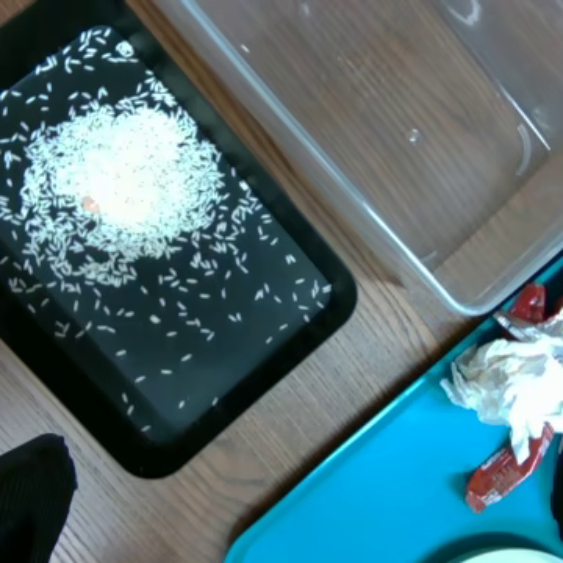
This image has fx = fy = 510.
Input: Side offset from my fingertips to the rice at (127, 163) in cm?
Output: 12.7 cm to the left
